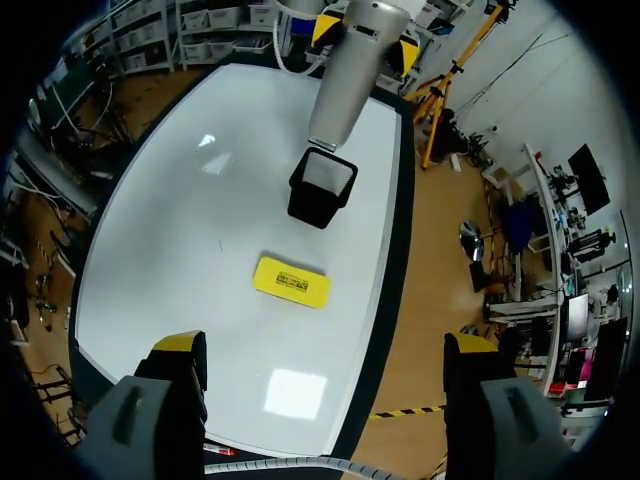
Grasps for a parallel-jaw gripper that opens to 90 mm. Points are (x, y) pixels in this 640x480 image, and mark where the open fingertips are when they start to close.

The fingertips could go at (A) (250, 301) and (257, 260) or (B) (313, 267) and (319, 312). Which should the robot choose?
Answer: B

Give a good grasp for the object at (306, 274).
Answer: [[284, 306], [297, 263]]

